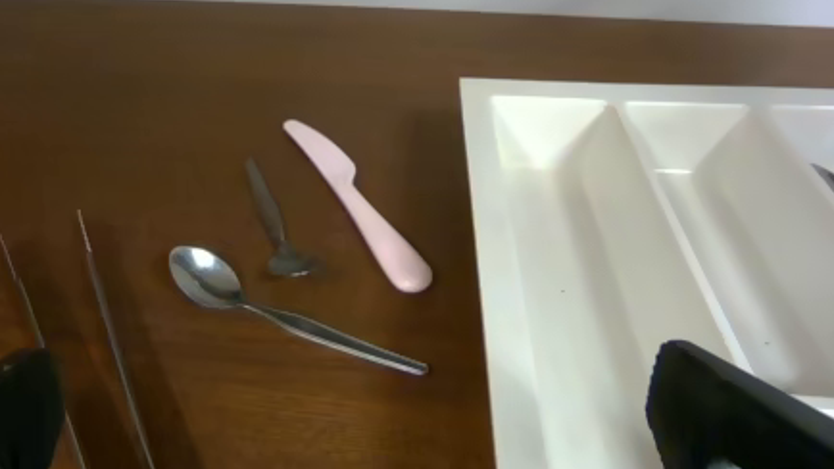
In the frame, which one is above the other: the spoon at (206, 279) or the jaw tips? In the frame, the spoon at (206, 279) is above the jaw tips.
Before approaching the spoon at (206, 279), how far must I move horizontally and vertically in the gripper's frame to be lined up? To center the spoon at (206, 279) on the tool axis, the gripper moves 80 mm left and 129 mm down.
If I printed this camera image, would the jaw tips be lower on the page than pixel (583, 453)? No.
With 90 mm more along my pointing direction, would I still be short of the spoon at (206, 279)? Yes.
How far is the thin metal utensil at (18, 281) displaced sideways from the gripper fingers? To line the gripper up with the thin metal utensil at (18, 281), it needs to move 181 mm left.
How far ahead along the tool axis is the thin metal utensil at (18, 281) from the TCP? The fingertips would come level with the thin metal utensil at (18, 281) after a forward move of 195 mm.
